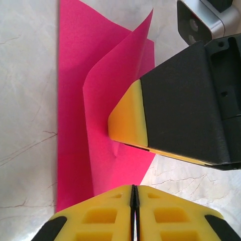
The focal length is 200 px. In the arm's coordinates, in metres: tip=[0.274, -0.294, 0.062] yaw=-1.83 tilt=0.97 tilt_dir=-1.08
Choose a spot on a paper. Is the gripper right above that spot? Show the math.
Paper: pixel (91, 81)
Spot straight below the gripper: (83, 184)
Gap right in the picture ≈ 0.001 m
Gap up in the picture ≈ 0.066 m
Picture right, in the arm's axes = (cos(yaw), sin(yaw)) = (cos(-1.83), sin(-1.83)) = (-0.256, -0.967)
Picture up, in the arm's axes = (-sin(yaw), cos(yaw)) = (0.967, -0.256)
Move = gap right · picture right + gap up · picture up = 0.001 · (-0.256, -0.967) + 0.066 · (0.967, -0.256) = (0.064, -0.018) m
Goal = tip + move = (0.274, -0.294) + (0.064, -0.018) = (0.338, -0.312) m
Distance to move = √(0.064² + (-0.018)²) = 0.066 m
Lined up (within 0.02 m)? 0.066 ≥ 0.02, so no
